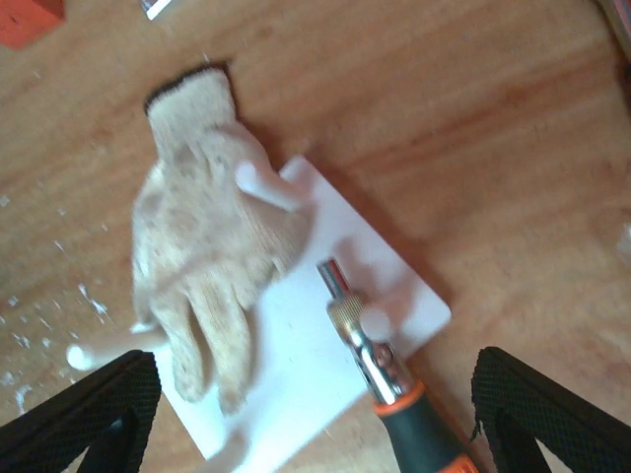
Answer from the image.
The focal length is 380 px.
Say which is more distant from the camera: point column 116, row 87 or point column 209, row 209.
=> point column 116, row 87
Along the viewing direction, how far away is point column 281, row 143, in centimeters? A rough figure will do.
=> 24
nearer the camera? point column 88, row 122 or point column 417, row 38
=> point column 417, row 38
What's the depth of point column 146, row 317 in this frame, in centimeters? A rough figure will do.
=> 24
